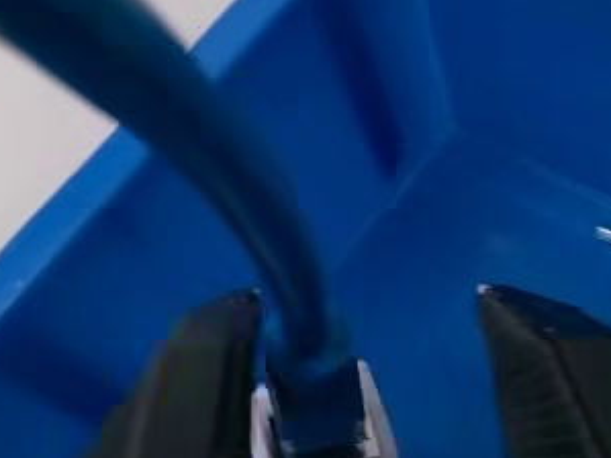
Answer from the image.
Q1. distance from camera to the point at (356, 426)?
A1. Somewhere near 9.9 cm.

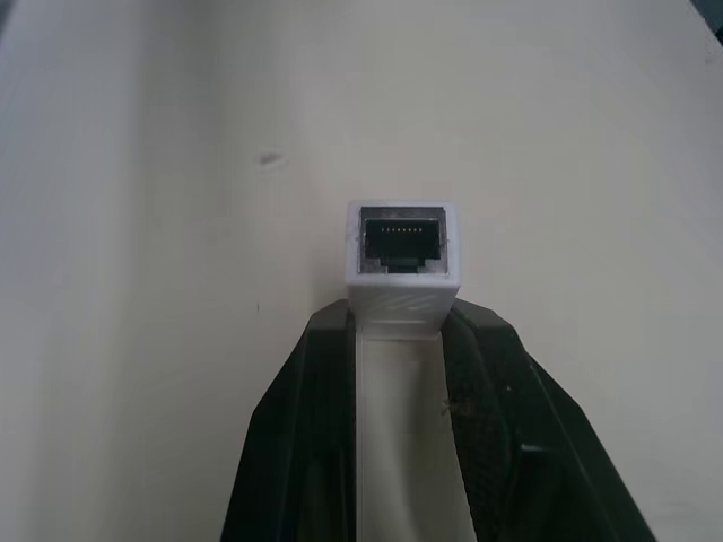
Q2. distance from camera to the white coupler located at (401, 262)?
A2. Somewhere near 8.2 cm.

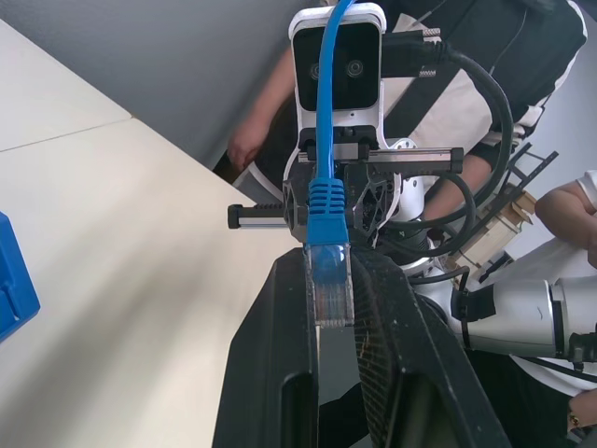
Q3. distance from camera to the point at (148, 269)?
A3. Somewhere near 36.7 cm.

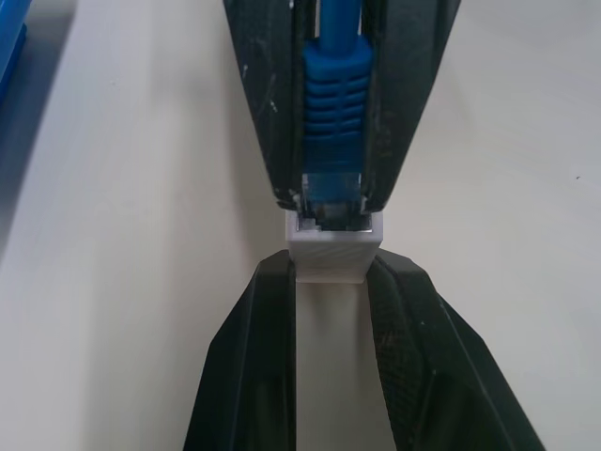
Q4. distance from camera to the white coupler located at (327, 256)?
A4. Somewhere near 8.4 cm.

